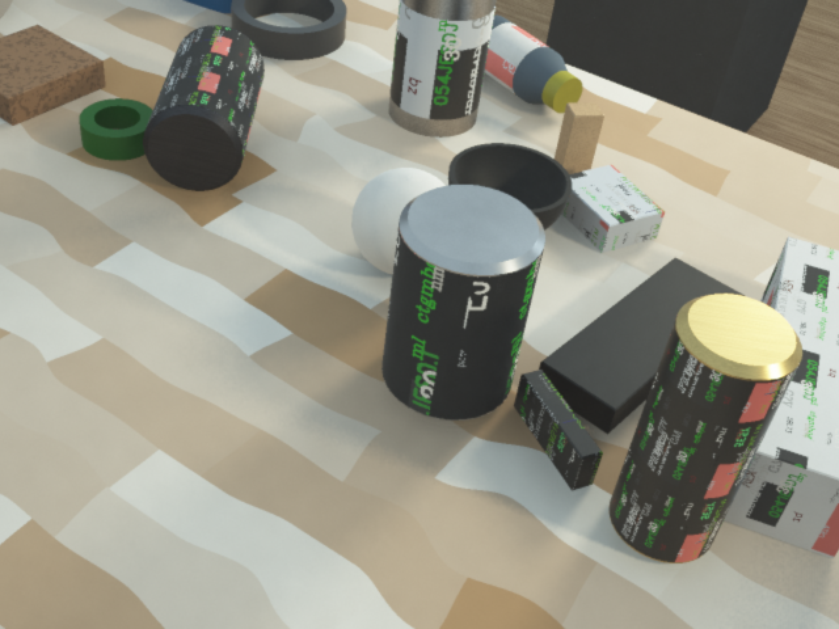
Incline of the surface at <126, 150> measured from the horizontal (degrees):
90 degrees
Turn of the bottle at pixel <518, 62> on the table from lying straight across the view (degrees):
54 degrees
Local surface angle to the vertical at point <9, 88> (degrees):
89 degrees
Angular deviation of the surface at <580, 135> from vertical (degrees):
0 degrees
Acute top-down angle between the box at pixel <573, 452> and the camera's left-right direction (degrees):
65 degrees
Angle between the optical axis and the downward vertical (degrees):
49 degrees
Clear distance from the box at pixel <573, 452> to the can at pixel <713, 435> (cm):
1.2 cm
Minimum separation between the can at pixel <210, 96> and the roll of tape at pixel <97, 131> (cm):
0.7 cm
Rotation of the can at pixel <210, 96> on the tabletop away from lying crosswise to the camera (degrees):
89 degrees
